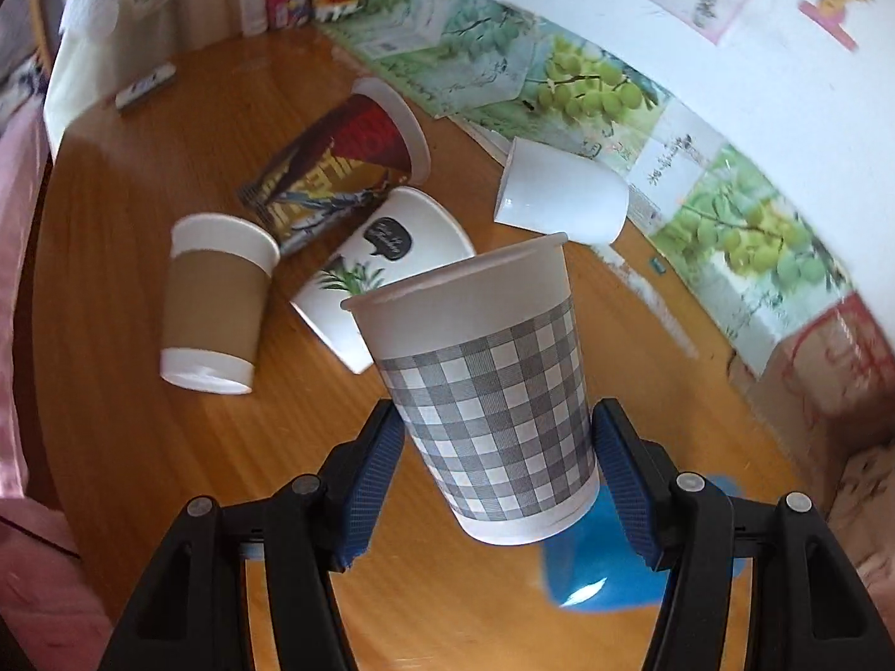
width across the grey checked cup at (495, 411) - 1.9 inches
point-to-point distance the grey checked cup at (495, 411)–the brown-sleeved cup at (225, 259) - 6.3 inches
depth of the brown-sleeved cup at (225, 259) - 6.3 inches
